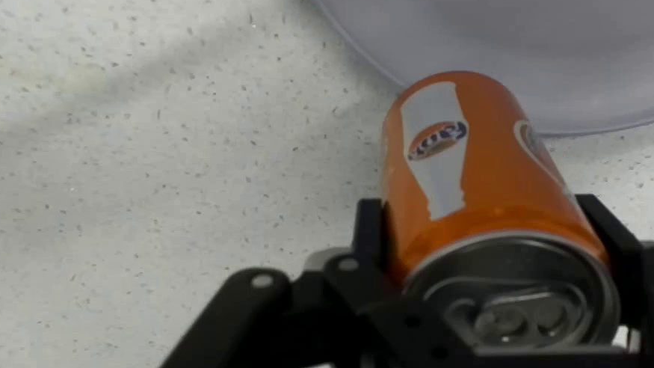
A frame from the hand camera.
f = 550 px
the spot at (527, 281) depth: 12.7 centimetres
lens-to-spot at (492, 105) distance: 17.1 centimetres
nearest pick (the spot at (313, 166), the spot at (433, 286)): The spot at (433, 286)
the spot at (281, 1) observed depth: 23.3 centimetres
viewer distance to the spot at (132, 318): 34.2 centimetres
the spot at (10, 227) depth: 30.5 centimetres
the spot at (433, 286) to the spot at (10, 227) straight line: 26.0 centimetres
